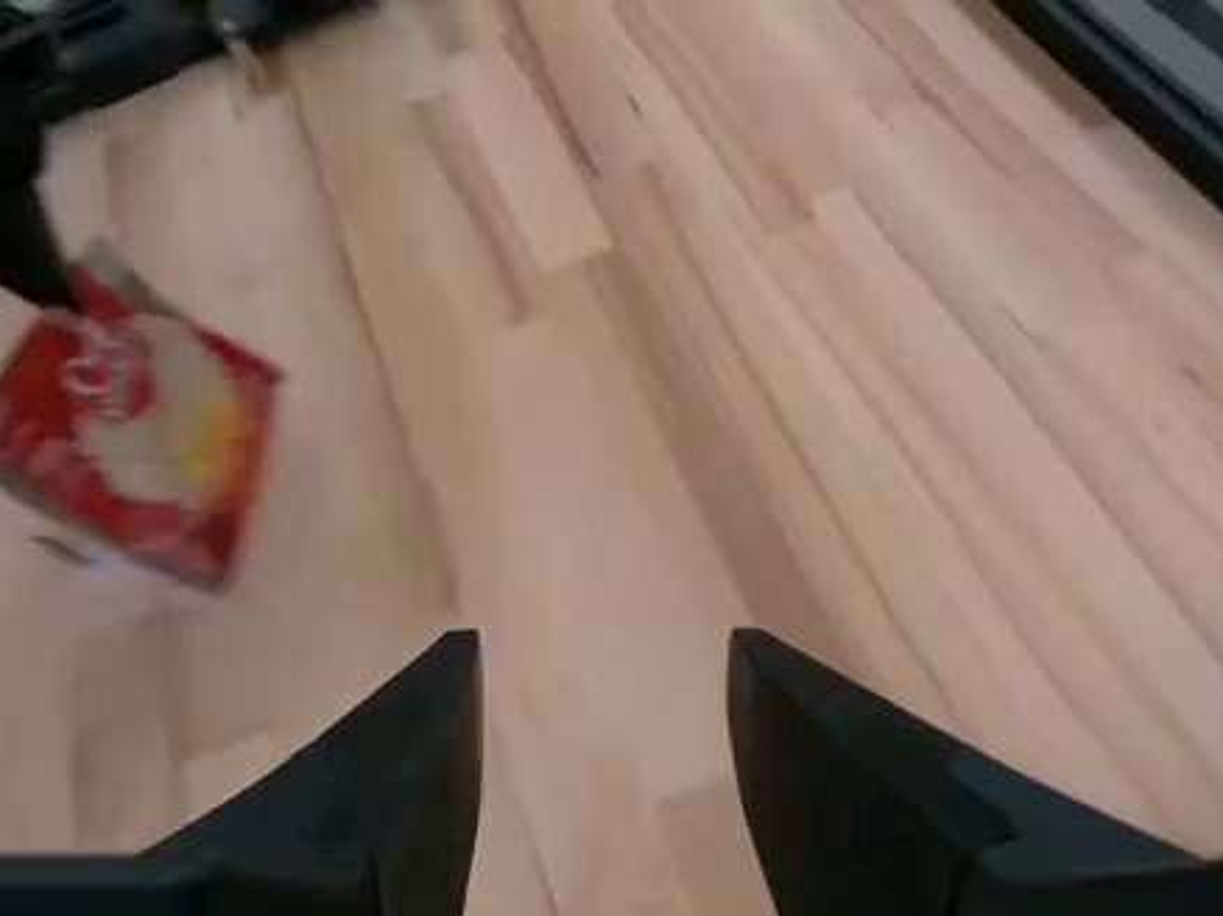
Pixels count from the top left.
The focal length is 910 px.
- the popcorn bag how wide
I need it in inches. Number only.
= 4.2
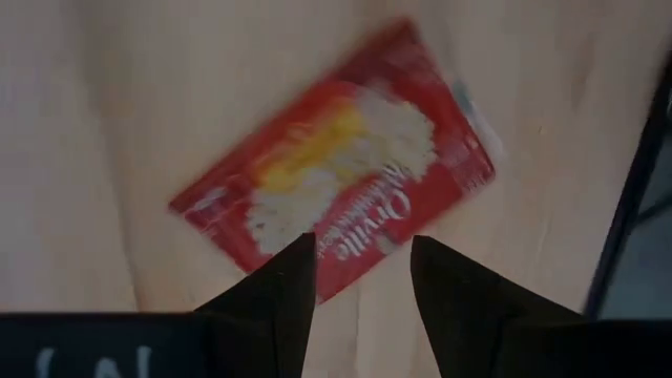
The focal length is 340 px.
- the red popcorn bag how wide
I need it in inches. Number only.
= 4.2
